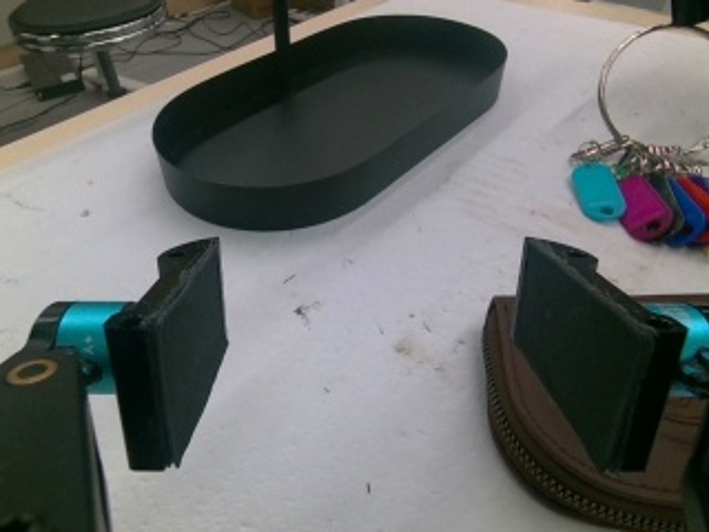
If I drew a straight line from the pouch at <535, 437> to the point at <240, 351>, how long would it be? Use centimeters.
12.2 centimeters
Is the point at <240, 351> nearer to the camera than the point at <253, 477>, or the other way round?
the point at <253, 477>
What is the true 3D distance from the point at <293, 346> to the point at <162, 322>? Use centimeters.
14.3 centimeters
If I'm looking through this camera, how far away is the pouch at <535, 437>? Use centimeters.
15.7 centimeters
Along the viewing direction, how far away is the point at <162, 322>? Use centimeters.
7.3 centimeters
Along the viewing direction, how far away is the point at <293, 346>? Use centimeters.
21.3 centimeters
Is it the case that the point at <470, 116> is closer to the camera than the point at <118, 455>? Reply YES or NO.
NO
